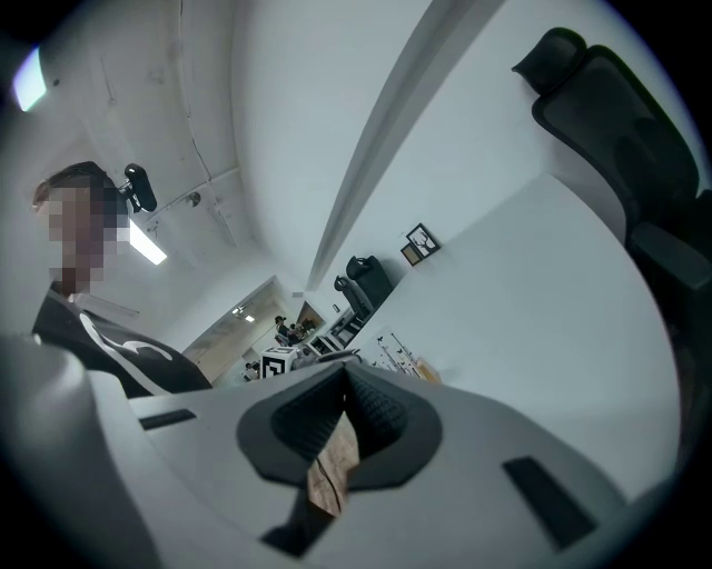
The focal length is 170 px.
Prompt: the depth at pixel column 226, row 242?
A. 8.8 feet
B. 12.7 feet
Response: A

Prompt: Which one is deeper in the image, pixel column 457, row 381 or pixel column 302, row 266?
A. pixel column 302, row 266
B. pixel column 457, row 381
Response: A

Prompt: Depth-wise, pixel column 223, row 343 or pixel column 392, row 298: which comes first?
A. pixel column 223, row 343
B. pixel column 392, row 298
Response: B

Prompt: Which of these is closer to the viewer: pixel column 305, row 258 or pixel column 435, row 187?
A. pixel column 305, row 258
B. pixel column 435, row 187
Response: B

